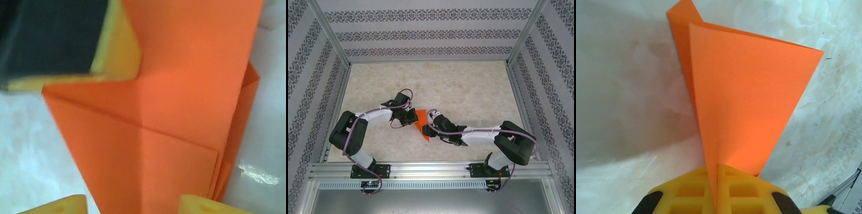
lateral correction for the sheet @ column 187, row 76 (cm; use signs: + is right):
+2.6
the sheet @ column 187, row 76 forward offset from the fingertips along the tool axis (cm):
5.2
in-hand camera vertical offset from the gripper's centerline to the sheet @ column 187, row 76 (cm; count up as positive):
+3.0
